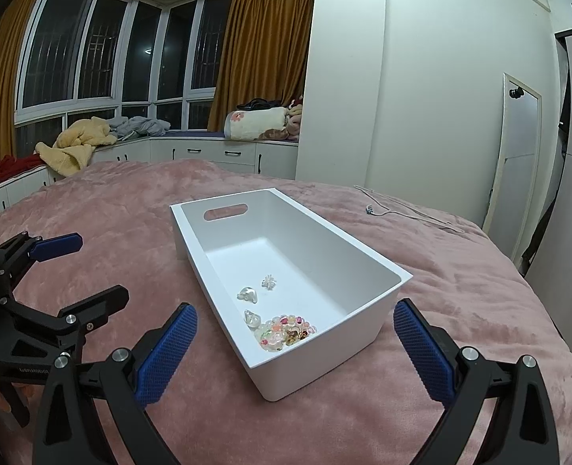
From where the picture was taken, pixel (500, 224) is about 110.7 cm away.
The distance of pixel (290, 57) from pixel (500, 224) is about 205.3 cm.
Seen from the camera, pixel (207, 78) lies at a depth of 211.8 cm.
The distance between the lens and pixel (439, 102) is 98.1 cm.
Between pixel (290, 57) and pixel (462, 67), the one more in the foreground is pixel (462, 67).
Relative to the camera, pixel (341, 133) is deeper than pixel (209, 256) by 77.0 cm.
